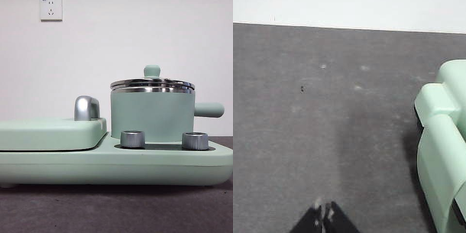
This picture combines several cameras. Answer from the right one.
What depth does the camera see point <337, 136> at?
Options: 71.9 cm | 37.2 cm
37.2 cm
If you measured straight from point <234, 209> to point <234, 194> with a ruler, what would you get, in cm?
1.7 cm
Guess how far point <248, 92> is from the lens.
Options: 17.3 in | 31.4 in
17.3 in
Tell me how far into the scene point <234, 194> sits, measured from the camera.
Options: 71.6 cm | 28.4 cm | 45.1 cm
28.4 cm
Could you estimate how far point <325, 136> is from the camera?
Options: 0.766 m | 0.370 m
0.370 m
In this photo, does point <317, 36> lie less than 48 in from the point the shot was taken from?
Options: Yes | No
Yes
